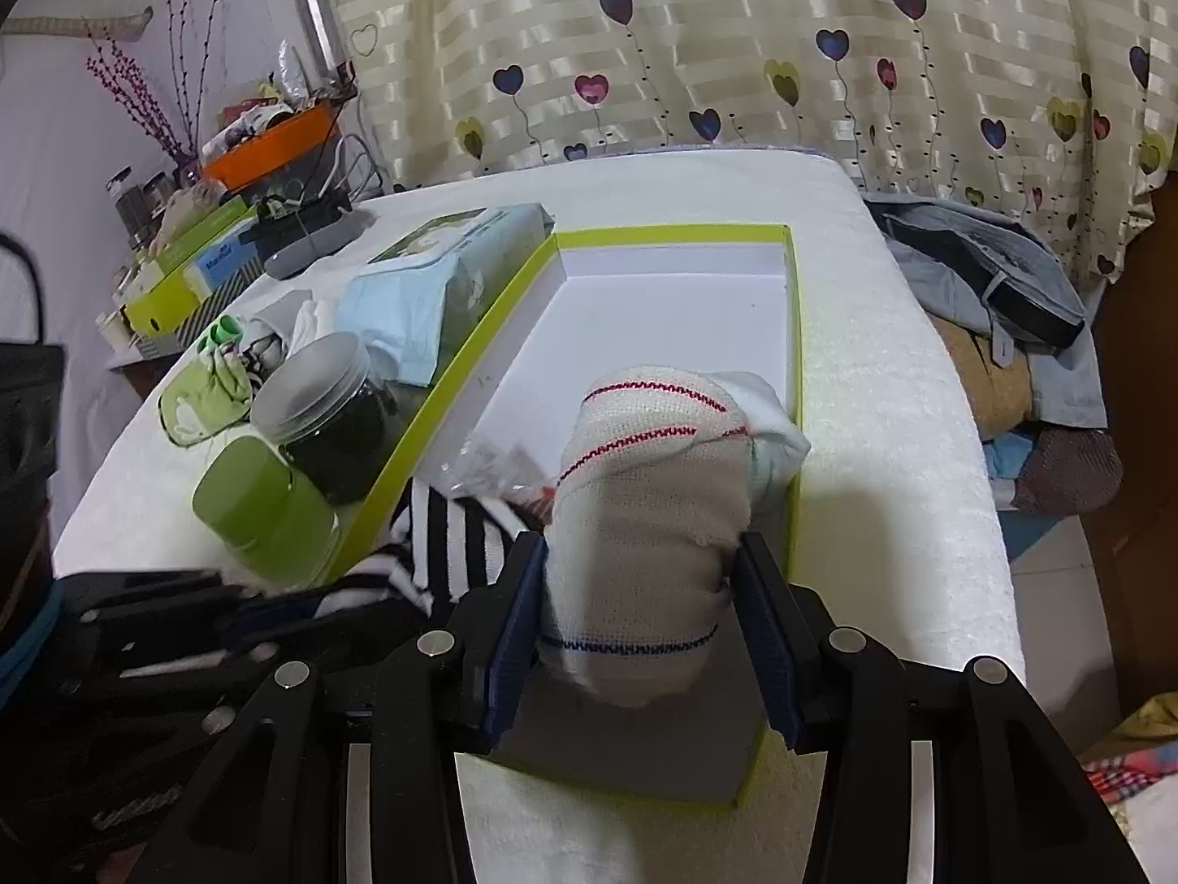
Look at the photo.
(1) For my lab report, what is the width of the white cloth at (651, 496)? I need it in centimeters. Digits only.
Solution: 4.1
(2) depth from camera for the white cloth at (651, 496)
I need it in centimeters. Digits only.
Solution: 10.4
